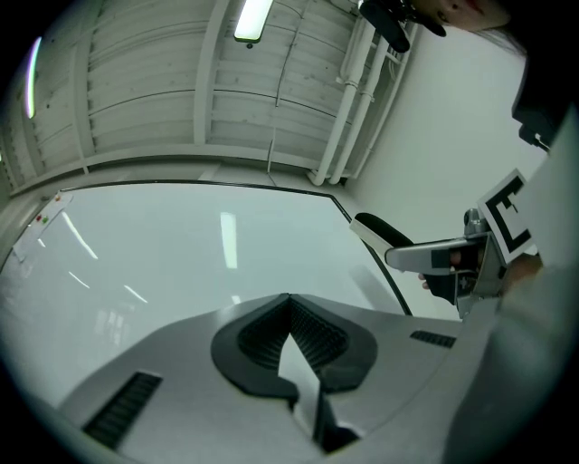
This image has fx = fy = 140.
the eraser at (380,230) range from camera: 174 millimetres.
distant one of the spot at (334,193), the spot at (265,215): The spot at (334,193).
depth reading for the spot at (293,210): 349 millimetres.
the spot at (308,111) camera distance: 1140 millimetres.
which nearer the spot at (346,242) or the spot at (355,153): The spot at (346,242).
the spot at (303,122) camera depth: 1219 millimetres.
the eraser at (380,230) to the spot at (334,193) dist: 1331 millimetres.
